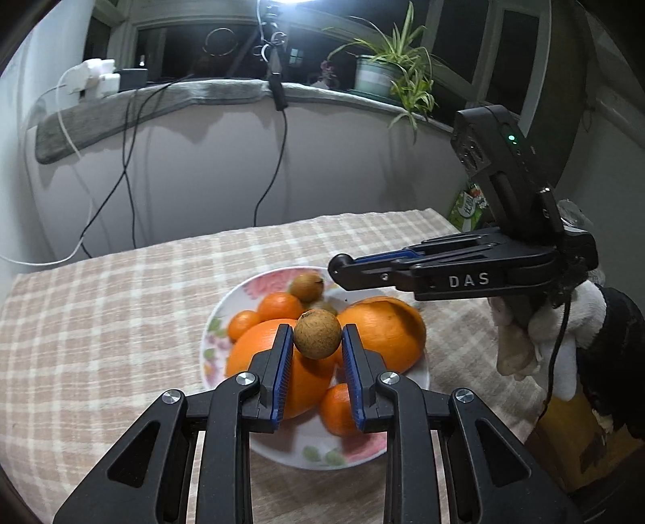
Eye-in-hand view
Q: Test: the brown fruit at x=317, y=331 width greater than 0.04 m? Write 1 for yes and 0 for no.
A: 0
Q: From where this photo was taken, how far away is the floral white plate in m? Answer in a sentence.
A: The floral white plate has a depth from the camera of 0.128 m.
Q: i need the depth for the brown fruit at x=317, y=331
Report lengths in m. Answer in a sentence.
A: The z-distance from the camera to the brown fruit at x=317, y=331 is 0.111 m.
